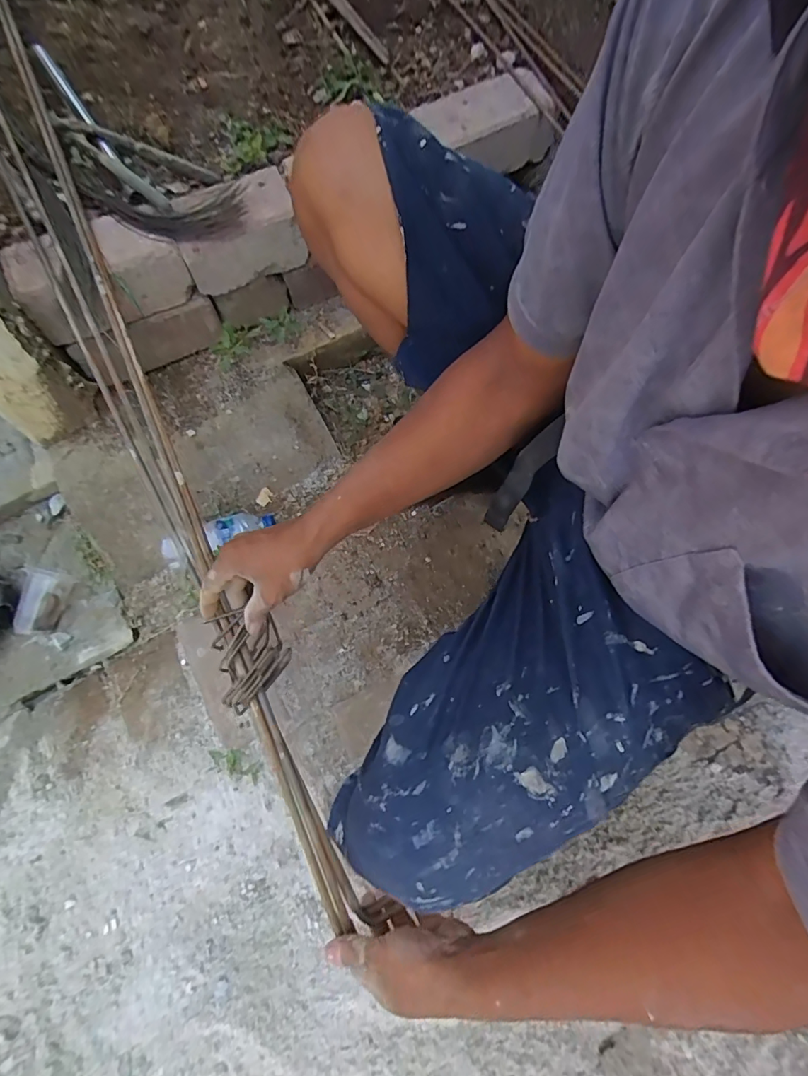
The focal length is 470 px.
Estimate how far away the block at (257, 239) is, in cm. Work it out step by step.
Opposite edges: (179, 250), (293, 209)
True span ≈ 17.2 cm
Span in pixels = √((293 - 179)² + (250 - 209)²) = 121 px
Distance from the camera = focal length · true span / span in pixels = 470 · 17.2 / 121 = 66.8 cm
